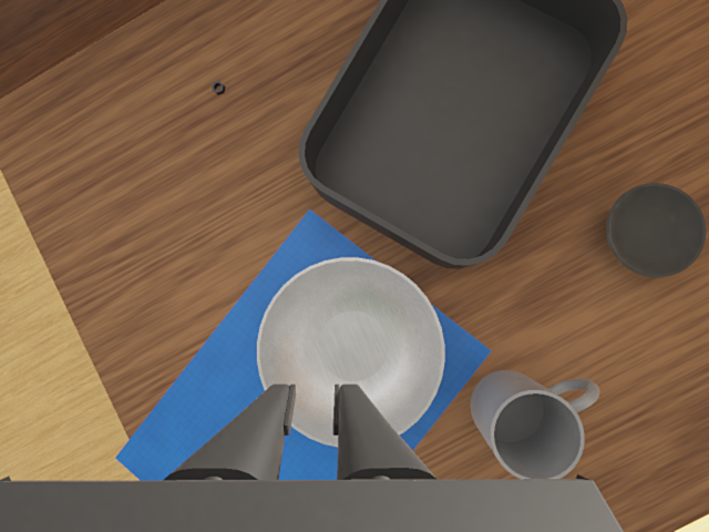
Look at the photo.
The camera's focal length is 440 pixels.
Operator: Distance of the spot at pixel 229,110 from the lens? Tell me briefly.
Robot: The z-distance from the camera to the spot at pixel 229,110 is 20.0 in.
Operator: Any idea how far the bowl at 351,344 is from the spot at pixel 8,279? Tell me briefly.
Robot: From the bowl at 351,344 to the spot at pixel 8,279 it is 56.0 in.
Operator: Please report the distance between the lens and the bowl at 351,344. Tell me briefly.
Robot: In this image, the depth of the bowl at 351,344 is roughly 18.8 in.
